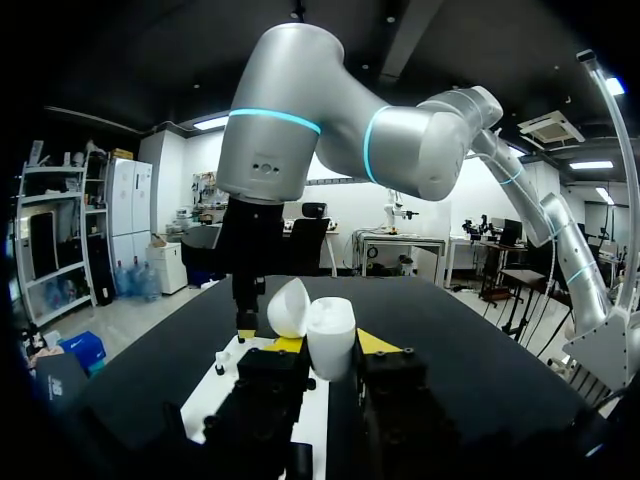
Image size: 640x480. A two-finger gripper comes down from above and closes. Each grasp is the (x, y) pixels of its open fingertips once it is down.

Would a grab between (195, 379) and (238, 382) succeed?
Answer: No

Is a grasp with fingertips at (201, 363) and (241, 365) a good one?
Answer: Yes

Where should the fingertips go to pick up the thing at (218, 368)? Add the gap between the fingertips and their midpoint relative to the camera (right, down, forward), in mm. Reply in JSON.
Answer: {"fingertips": [[210, 359], [233, 361]], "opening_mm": 33, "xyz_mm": [-152, 147, 227]}

